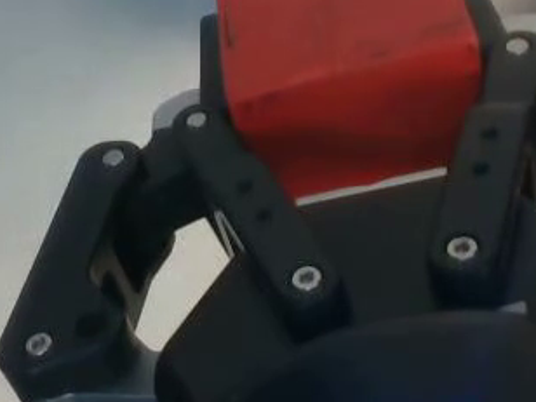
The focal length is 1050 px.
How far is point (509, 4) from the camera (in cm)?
29.8
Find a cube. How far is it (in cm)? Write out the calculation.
Position in the image: (345, 28)
Edges: (224, 90), (473, 24)
Size in the image = sqrt((473 - 224)^2 + (90 - 24)^2) = 258 px
Real size ≈ 4.3 cm
Distance from the camera = focal length * real size / size in the image = 1050 * 4.3 / 258 = 17.5 cm
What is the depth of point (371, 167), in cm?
19.1
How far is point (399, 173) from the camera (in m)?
0.19
